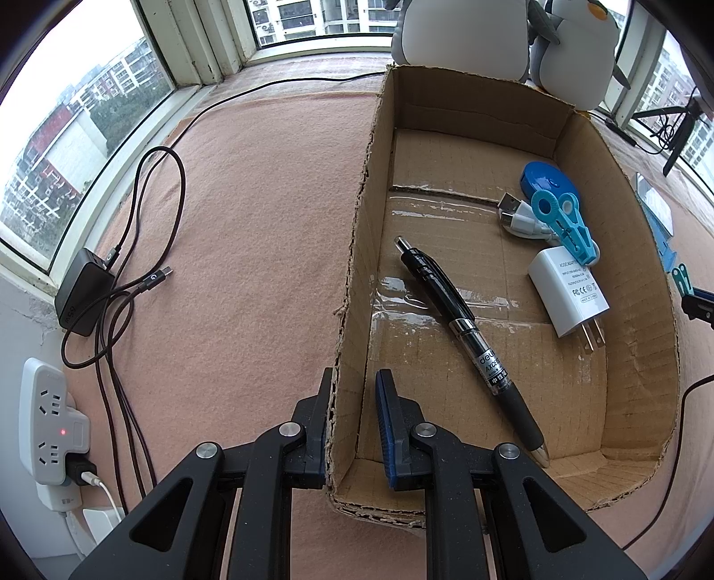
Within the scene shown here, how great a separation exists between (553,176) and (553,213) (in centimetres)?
6.3

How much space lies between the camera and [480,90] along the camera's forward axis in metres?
0.15

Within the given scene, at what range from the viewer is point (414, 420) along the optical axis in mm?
88

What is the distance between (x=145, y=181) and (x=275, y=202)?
0.624 ft

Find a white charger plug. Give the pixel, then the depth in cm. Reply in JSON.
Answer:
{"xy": [569, 292], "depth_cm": 11.4}

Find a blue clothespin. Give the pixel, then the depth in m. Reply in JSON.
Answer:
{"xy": [567, 225], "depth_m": 0.120}

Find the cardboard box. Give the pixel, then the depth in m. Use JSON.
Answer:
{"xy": [357, 249], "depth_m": 0.096}

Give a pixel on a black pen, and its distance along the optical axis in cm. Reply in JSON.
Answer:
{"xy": [469, 338], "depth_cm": 12.4}

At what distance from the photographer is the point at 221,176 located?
202 mm

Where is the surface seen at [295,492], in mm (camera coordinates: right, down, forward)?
(-34, 100, 118)

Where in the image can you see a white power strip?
(51,428)

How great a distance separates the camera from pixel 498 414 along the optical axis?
0.12 m

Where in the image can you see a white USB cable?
(520, 214)

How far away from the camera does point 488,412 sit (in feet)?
0.39

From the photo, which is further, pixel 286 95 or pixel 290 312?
pixel 286 95

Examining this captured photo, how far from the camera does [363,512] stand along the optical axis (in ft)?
0.20

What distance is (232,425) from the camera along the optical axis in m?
0.13

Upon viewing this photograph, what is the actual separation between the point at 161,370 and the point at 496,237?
238 mm

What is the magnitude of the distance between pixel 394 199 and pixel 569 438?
0.607 feet

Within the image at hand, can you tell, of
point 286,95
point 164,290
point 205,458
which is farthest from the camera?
point 286,95

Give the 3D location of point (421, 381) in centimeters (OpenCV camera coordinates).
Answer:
(3.1, 3.8, 12.9)

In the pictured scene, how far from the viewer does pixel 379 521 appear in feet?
0.20

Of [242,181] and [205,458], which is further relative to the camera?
[242,181]
